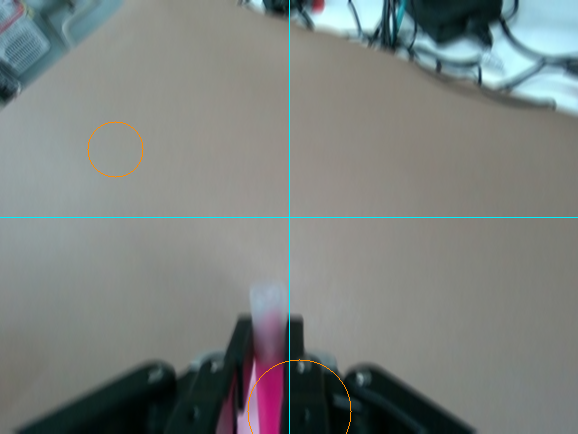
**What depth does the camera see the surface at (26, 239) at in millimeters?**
457 millimetres.

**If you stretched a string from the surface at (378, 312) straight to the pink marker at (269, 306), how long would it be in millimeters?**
184 millimetres.

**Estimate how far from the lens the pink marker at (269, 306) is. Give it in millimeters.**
151 millimetres.

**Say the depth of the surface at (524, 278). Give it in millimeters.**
291 millimetres.

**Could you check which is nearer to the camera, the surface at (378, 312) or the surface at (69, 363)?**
The surface at (378, 312).

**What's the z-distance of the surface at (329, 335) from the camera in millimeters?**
310 millimetres.

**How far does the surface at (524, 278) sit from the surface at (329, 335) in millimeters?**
171 millimetres.

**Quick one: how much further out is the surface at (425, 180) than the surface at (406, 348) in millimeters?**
62 millimetres.

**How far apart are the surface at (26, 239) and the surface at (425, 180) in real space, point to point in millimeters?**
500 millimetres.

